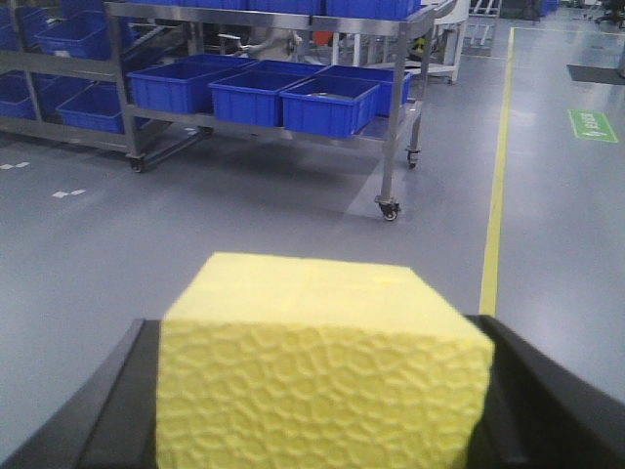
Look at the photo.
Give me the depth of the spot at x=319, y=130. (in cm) 213.6
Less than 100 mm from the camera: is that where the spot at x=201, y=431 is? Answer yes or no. Yes
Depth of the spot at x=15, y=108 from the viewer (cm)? 282.0
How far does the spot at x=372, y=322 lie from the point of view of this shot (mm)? 75
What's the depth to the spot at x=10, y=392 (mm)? 1358
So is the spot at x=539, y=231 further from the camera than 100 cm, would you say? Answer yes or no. Yes
